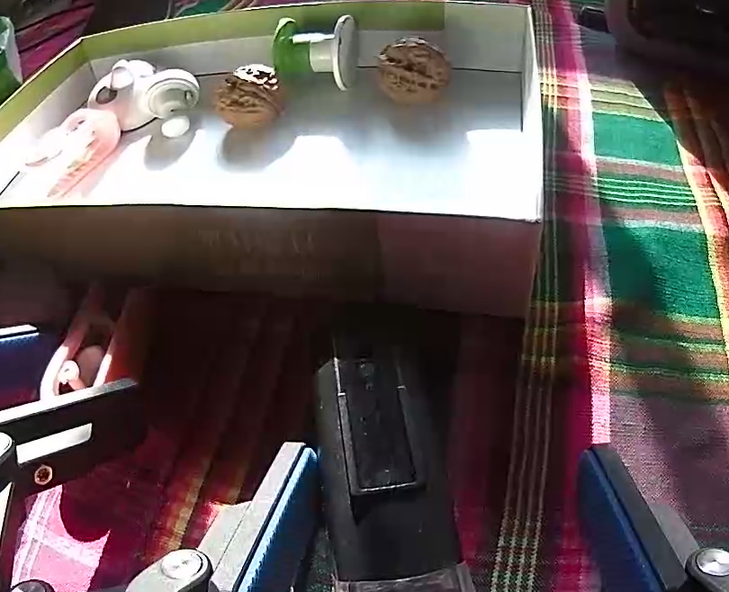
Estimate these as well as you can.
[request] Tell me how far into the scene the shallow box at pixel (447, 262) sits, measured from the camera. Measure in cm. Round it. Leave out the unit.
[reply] 13
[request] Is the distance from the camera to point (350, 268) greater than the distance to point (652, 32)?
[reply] no
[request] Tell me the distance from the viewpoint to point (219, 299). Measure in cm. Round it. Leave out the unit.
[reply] 16
